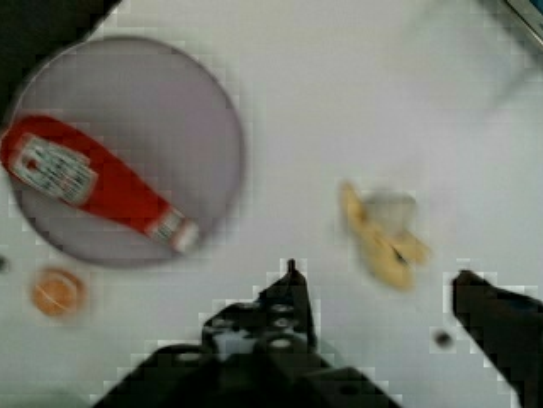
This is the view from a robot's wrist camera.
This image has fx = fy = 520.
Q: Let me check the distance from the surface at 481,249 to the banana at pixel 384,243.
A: approximately 4.1 inches
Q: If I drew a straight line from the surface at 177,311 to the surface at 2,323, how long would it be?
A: approximately 7.4 inches
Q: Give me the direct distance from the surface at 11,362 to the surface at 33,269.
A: approximately 4.1 inches
